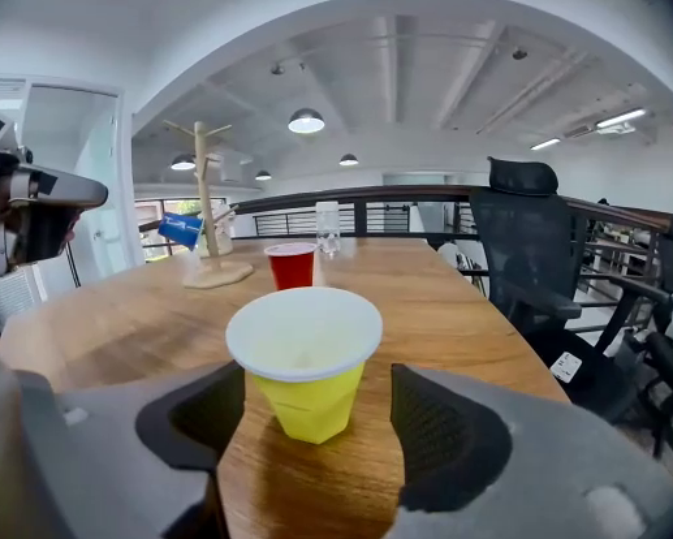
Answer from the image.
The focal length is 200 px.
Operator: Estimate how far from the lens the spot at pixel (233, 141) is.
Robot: about 4544 millimeters
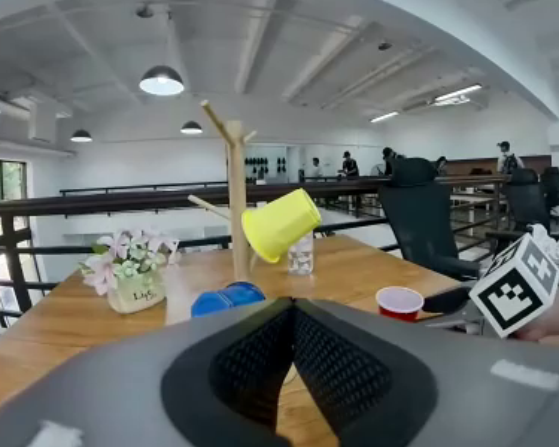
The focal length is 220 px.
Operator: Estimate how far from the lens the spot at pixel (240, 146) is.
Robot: about 260 millimeters
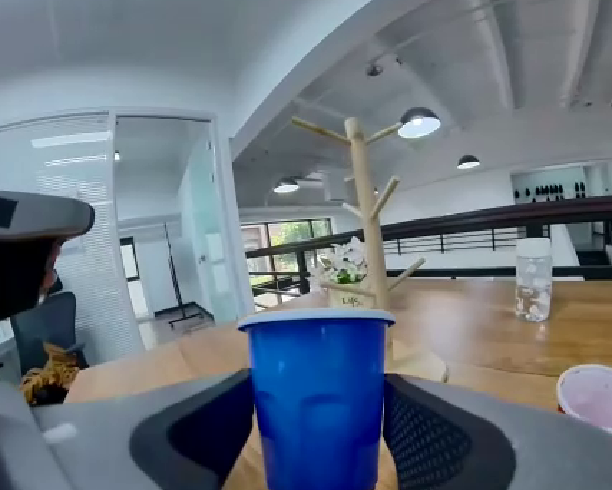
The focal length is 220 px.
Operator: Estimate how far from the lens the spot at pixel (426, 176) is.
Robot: about 5820 millimeters
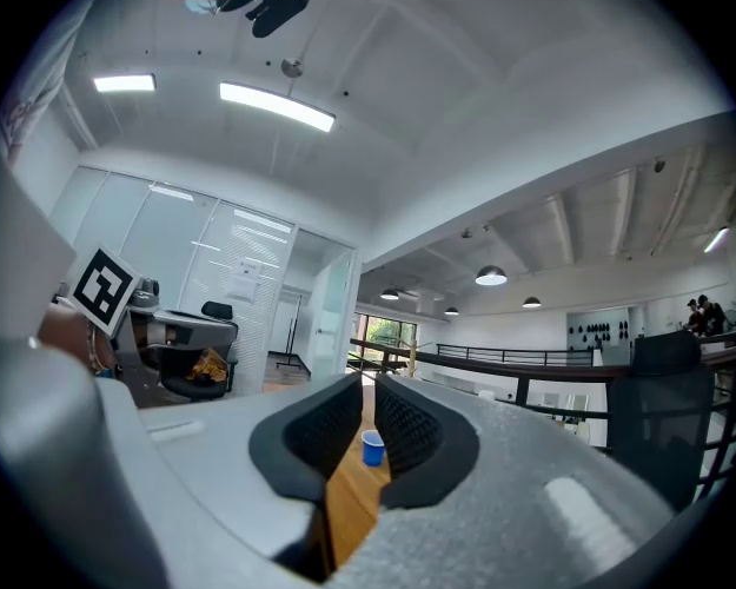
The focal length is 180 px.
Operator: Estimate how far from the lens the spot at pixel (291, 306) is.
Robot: about 4935 millimeters
